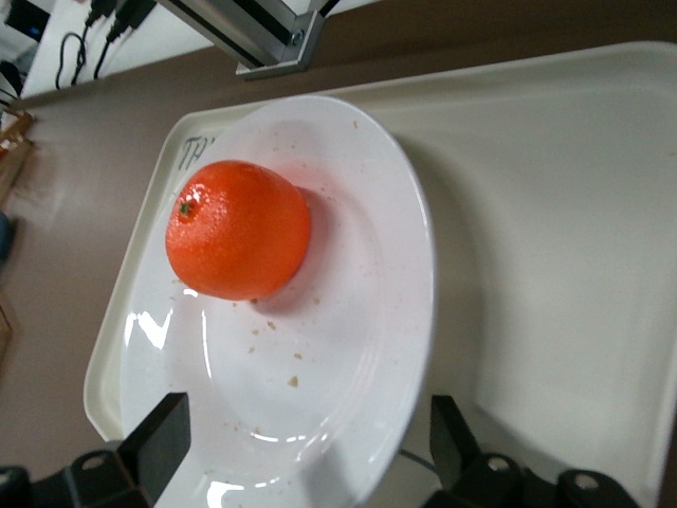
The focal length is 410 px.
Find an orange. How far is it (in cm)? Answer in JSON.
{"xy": [238, 228], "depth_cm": 18.5}
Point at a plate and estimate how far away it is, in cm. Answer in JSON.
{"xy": [302, 378], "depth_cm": 20.7}
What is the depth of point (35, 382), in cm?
45.0
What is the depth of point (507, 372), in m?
0.148
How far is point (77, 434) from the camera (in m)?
0.354
